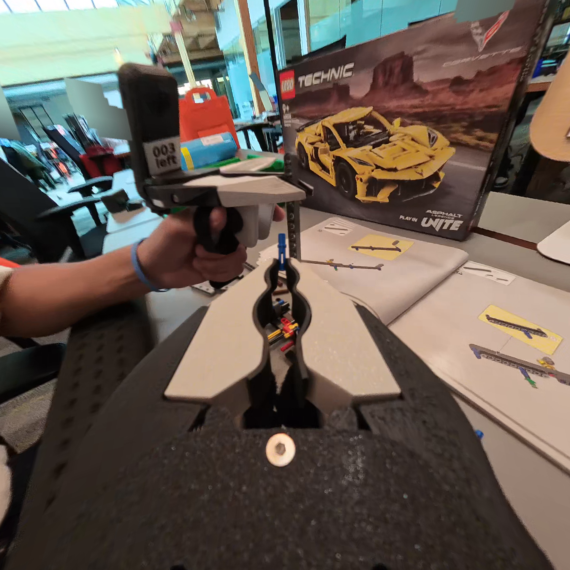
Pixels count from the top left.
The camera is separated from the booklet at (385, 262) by 13.7 in.
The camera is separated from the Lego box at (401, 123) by 13.8 in.
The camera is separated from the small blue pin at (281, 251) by 5.7 in.
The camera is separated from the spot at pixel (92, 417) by 8.5 in.
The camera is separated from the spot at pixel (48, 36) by 164.1 in.
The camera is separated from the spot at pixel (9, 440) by 38.1 in.
